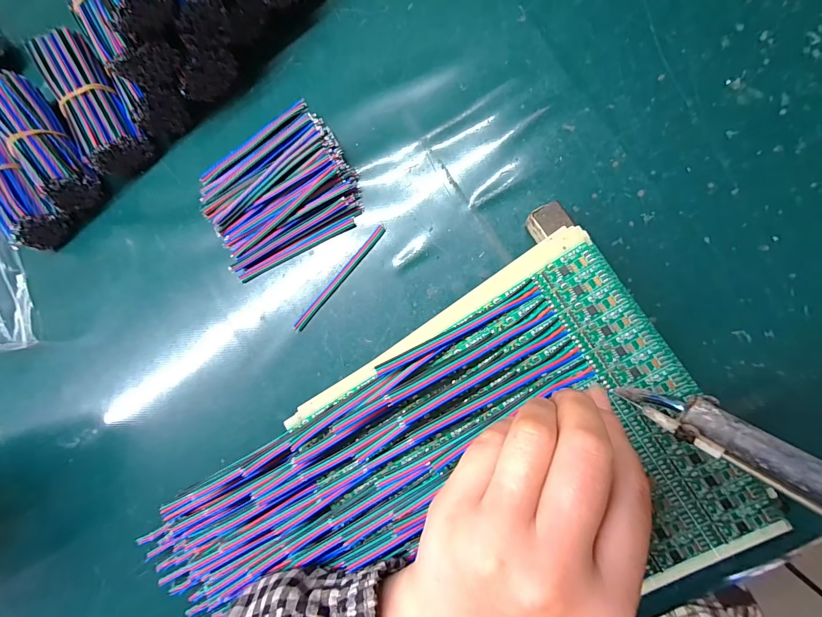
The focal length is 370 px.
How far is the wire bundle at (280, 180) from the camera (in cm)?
25.9
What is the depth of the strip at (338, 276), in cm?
25.8
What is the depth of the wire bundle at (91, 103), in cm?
27.3
